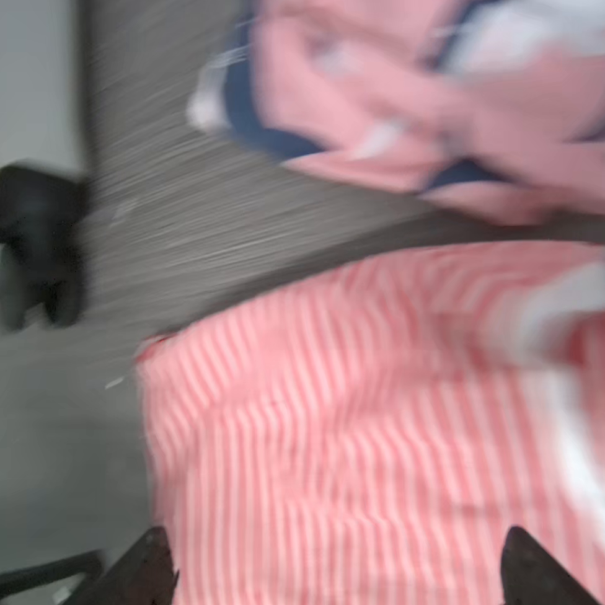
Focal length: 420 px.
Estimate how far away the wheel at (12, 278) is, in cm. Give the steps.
Real size: about 5.6 cm
Edge pixels: (12, 247), (12, 331)
Apparent size = 331 - 247 = 84 px
Distance from the camera = focal length * real size / apparent size = 420 * 5.6 / 84 = 28.0 cm
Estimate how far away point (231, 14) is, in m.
0.26
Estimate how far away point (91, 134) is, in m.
0.32
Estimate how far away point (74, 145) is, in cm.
28.9
